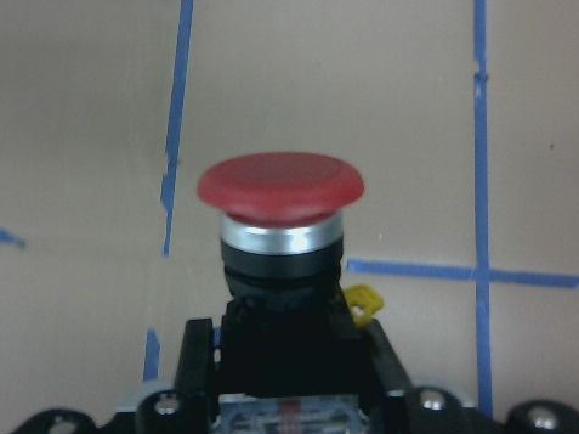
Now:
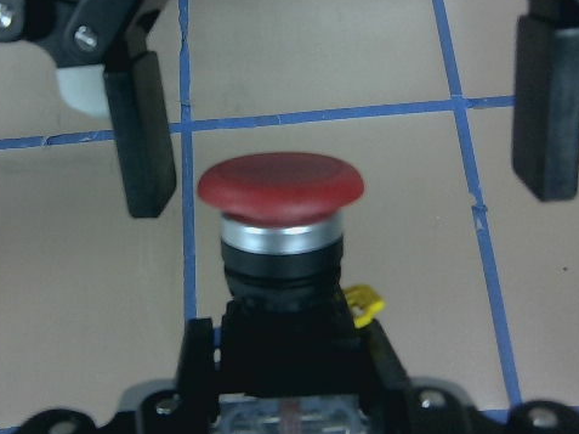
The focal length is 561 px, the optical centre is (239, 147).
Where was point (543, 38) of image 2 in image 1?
moved
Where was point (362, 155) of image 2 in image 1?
[374, 5]
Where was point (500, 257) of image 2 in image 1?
[493, 126]
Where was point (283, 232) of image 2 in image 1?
moved
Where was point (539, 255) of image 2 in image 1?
[531, 130]
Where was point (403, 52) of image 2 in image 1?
out of view
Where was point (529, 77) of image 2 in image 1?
moved
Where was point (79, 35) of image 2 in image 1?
moved
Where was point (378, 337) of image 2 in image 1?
on the gripper
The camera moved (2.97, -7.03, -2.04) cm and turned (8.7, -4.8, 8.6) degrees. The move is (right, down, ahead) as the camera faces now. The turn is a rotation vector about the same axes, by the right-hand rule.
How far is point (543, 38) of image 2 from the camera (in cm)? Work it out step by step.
Same point in image 1: it moved, so can't triangulate
Depth by eye ≈ 11.4 cm
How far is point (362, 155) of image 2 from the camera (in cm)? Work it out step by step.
Same point in image 1: (374, 5)
Lens distortion: small
With the camera's turn undone = (374, 5) rotated by (-8.7, 4.8, -8.6) degrees = (404, 69)
Disparity in y = 69 - 155 = -86 px
Pixels from centre = 69 - 147 = -78 px
Depth = (focal length · move down - pixels from centre · move ahead) / disparity = (561 · (-7.03) - (-78) · (-2.04)) / (-86) = (-3943.83 - 159.12) / (-86) = -4102.95 / (-86) = 47.7 cm
